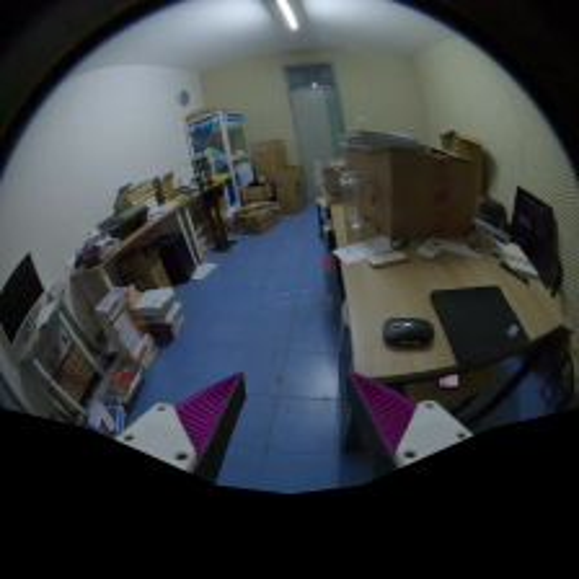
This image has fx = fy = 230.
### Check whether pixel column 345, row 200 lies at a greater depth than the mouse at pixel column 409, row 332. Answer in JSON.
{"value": true}

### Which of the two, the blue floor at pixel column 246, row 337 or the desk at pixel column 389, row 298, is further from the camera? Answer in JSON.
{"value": "blue floor"}

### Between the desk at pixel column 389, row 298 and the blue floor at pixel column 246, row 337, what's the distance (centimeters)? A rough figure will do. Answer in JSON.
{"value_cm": 113}

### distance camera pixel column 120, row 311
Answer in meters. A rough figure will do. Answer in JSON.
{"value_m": 1.11}

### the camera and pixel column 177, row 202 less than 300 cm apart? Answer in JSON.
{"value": true}

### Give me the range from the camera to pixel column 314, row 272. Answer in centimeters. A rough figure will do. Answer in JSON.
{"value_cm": 193}

